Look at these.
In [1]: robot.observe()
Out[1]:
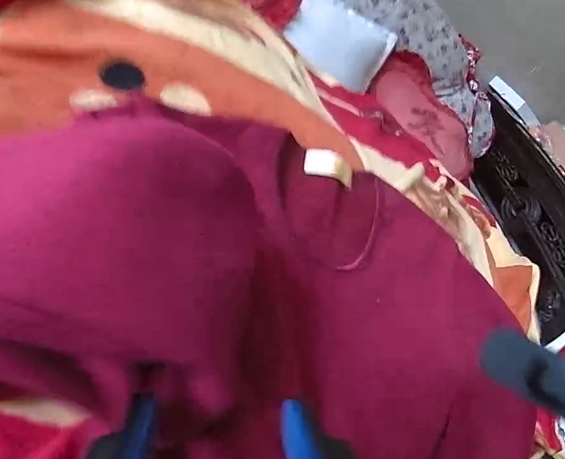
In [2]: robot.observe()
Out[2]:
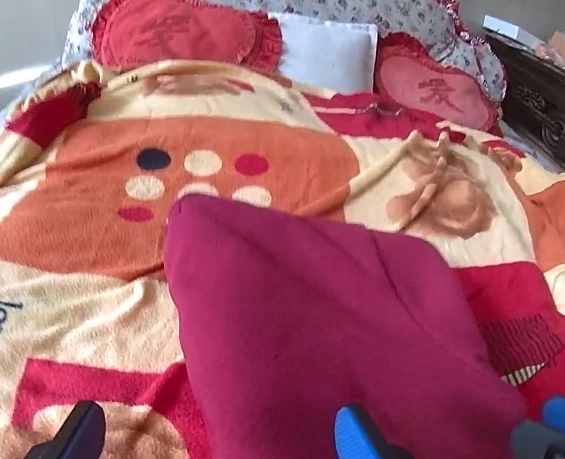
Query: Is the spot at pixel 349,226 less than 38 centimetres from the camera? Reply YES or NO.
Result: YES.
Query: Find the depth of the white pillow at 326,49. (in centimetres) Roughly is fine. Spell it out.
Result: Eighty-eight centimetres.
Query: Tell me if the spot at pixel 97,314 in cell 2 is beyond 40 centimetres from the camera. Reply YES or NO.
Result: NO.
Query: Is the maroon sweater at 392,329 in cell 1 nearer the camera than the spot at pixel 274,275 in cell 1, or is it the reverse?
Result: The spot at pixel 274,275 in cell 1.
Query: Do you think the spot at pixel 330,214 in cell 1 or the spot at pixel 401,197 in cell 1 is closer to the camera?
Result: The spot at pixel 330,214 in cell 1.
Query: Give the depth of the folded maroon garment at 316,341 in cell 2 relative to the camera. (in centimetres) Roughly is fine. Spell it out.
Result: Twenty centimetres.
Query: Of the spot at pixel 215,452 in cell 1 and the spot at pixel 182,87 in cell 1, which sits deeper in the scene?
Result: The spot at pixel 182,87 in cell 1.
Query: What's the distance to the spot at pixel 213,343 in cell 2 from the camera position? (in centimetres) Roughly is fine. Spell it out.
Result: Nineteen centimetres.
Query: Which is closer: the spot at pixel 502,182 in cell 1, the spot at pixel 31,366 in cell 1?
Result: The spot at pixel 31,366 in cell 1.
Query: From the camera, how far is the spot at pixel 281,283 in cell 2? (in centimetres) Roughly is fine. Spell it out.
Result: Twenty-two centimetres.
